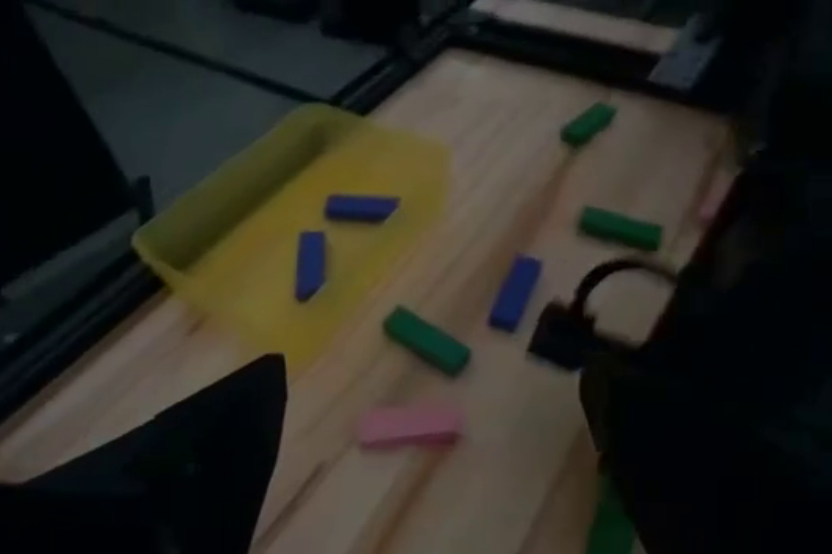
Input: Which is safer from a crop that removes the bottom part of the photo, the green block at pixel column 413, row 331 or the dark blue block at pixel column 355, row 209?
Output: The dark blue block
Input: If this image were a map with north pointing up, which of the green block at pixel column 413, row 331 or the dark blue block at pixel column 355, row 209 would lie further north?
Output: The dark blue block
